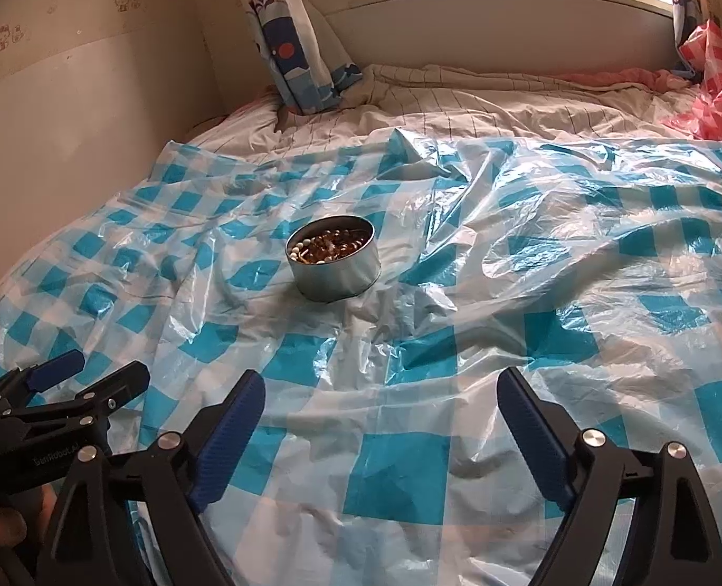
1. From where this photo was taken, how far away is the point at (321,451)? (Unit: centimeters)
18.3cm
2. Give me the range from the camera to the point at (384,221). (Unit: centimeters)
41.5cm
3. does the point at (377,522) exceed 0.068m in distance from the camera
Yes
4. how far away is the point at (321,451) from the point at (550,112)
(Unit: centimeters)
80.7cm
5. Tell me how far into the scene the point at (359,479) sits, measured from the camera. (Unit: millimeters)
161mm
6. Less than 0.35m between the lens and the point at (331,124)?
No
